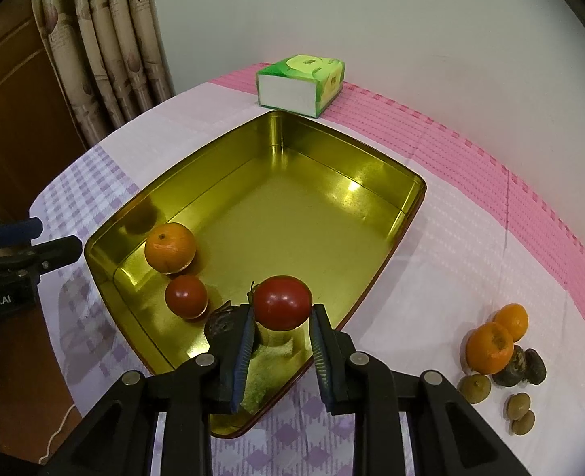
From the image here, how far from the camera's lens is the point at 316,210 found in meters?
0.227

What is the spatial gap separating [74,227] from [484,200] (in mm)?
516

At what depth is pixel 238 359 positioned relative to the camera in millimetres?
78

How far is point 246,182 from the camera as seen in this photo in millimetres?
246

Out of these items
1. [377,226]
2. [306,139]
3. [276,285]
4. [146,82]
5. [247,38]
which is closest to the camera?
[276,285]

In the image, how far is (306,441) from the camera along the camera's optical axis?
122 mm

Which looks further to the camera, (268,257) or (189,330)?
(268,257)

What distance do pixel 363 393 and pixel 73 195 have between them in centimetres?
39.3

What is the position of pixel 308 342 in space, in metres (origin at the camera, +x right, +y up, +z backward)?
(0.011, -0.072, -0.162)

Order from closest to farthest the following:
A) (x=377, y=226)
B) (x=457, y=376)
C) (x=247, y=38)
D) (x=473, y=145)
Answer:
(x=457, y=376) → (x=377, y=226) → (x=473, y=145) → (x=247, y=38)

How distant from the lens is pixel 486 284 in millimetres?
188

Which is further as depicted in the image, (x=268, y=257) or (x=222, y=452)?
(x=268, y=257)

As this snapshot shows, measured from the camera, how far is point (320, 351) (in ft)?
0.284

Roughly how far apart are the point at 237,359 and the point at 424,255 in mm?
192

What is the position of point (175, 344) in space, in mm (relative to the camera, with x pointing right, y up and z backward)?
(-85, -77, -156)

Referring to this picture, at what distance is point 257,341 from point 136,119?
433mm

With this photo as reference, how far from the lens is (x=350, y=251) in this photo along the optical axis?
204mm

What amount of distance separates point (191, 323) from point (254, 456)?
0.354ft

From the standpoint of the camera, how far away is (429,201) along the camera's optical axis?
0.244 meters

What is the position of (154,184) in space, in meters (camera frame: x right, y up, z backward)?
(-0.113, 0.046, -0.180)

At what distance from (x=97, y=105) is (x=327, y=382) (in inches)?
42.39

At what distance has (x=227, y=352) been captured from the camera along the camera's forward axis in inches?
3.15

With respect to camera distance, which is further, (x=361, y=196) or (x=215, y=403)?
(x=361, y=196)
